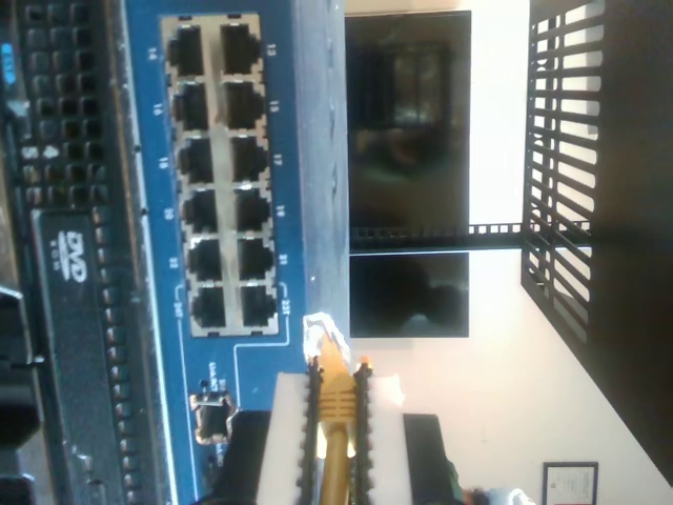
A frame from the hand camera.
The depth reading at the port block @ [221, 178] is 178 mm.
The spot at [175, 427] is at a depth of 196 mm.
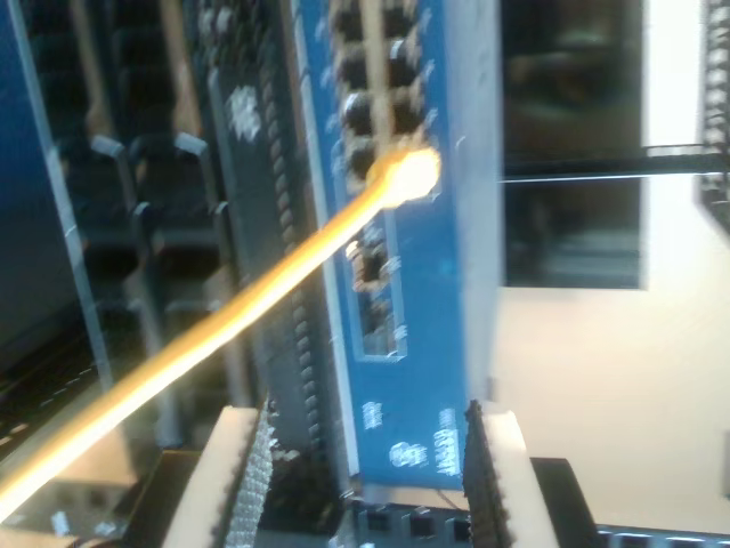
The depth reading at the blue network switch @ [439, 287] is 227 mm.
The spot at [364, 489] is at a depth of 257 mm.
